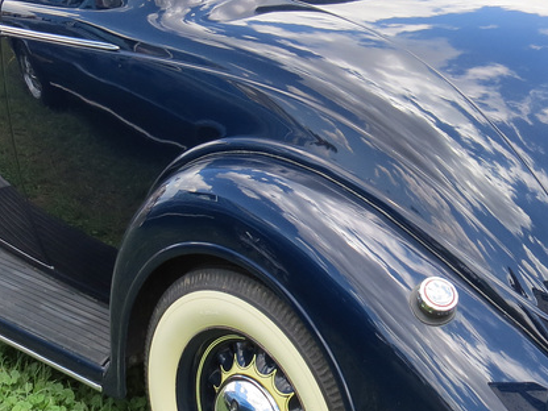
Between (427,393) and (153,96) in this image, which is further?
(153,96)

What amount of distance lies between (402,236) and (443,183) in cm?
15

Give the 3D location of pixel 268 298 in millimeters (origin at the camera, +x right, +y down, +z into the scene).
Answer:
(-12, 207, 2273)

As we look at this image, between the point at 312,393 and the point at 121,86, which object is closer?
the point at 312,393

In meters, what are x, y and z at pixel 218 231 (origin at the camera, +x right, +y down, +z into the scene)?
(-0.13, 0.06, 2.30)

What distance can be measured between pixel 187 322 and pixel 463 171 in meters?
0.77

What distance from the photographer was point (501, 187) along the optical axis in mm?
2220

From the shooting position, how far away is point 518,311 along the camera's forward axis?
2104 mm

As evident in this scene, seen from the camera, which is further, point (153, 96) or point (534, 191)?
point (153, 96)

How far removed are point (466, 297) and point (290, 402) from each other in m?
0.50

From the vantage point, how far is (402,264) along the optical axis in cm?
213

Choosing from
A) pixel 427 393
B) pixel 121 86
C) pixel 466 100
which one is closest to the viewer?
pixel 427 393

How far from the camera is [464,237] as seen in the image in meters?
2.17

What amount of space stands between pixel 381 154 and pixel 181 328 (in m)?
0.67

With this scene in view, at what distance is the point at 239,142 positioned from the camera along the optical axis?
97.6 inches

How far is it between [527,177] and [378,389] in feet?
1.95

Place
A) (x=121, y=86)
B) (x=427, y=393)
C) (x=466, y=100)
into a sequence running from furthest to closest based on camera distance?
(x=121, y=86) → (x=466, y=100) → (x=427, y=393)

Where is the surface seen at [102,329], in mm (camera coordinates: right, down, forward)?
(-496, 360, 2979)

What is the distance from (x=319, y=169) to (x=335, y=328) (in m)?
0.41

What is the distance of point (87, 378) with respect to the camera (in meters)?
2.79

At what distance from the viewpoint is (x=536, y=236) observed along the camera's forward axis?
217cm

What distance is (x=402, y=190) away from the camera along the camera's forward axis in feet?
7.33

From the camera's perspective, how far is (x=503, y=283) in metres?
2.12
